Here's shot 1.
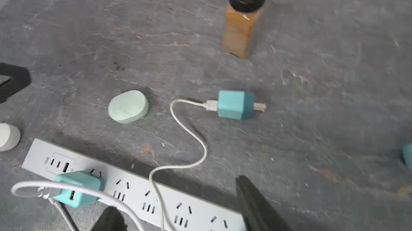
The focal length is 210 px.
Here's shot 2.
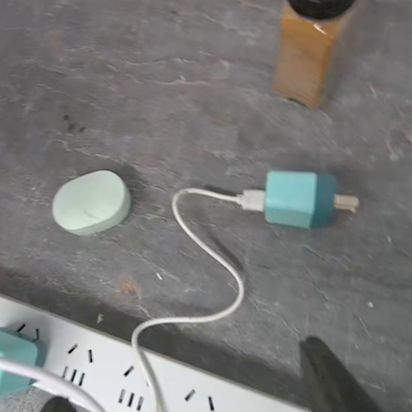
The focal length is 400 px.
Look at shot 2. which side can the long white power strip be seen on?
left
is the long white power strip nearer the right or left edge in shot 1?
left
